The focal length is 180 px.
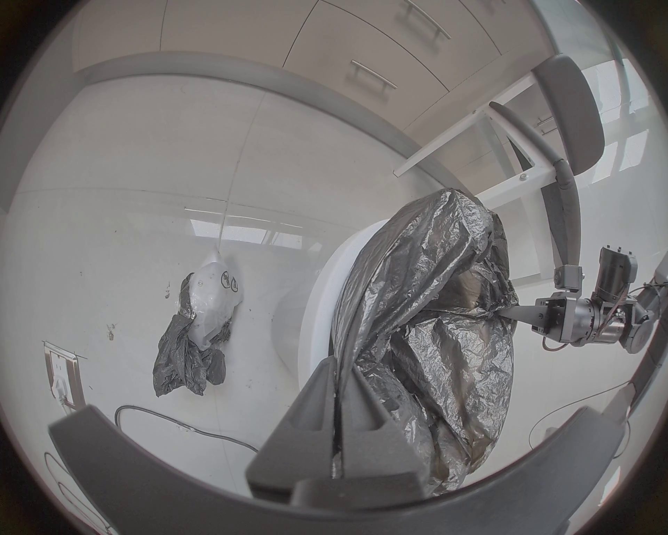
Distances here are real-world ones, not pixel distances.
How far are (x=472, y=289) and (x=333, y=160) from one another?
488mm

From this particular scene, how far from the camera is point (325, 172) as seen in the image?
45.5 cm

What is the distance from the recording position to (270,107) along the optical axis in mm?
411

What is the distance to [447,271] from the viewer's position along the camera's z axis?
8.2cm

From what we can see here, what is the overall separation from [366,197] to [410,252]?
48.1 centimetres

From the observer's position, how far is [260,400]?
0.26 m

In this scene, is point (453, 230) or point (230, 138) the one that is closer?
point (453, 230)

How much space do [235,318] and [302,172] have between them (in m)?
0.36

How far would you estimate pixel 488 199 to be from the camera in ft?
0.76

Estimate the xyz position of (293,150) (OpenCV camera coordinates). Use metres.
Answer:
(-0.105, -0.309, 0.419)

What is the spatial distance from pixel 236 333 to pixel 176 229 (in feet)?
0.71

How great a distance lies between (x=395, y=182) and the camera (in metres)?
0.62

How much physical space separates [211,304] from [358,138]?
692 millimetres

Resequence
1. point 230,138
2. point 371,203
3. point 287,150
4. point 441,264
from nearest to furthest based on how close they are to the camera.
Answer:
point 441,264
point 230,138
point 287,150
point 371,203

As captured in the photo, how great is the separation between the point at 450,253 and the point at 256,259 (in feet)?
1.03

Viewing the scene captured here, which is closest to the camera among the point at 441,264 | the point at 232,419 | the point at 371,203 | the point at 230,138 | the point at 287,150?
the point at 441,264

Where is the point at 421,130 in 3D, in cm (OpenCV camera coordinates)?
(32.7, -50.6, 52.6)

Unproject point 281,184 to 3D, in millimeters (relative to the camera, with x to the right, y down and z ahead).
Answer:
(-119, -190, 381)

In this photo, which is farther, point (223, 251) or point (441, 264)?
point (223, 251)

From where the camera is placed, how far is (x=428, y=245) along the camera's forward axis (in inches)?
3.27

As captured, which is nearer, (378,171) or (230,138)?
(230,138)

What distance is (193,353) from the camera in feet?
0.55

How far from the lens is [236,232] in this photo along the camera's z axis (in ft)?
1.02
